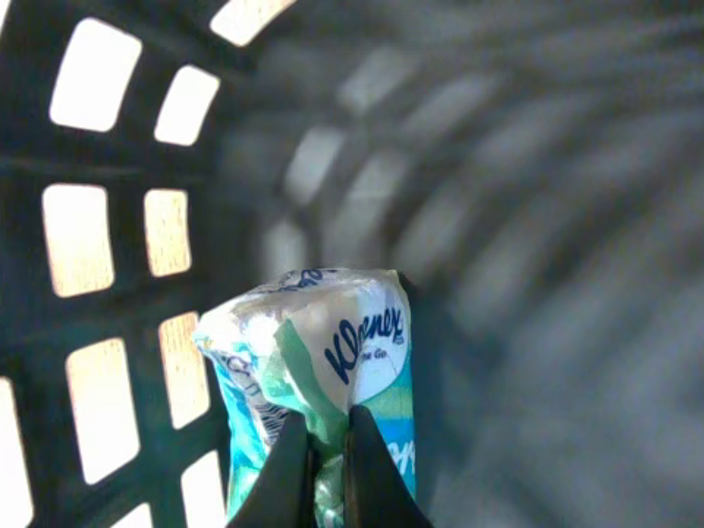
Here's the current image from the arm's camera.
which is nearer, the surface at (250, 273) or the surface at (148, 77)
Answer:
surface at (148, 77)
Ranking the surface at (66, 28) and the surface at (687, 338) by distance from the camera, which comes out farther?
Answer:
surface at (687, 338)
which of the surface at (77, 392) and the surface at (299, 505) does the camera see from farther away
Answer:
surface at (77, 392)
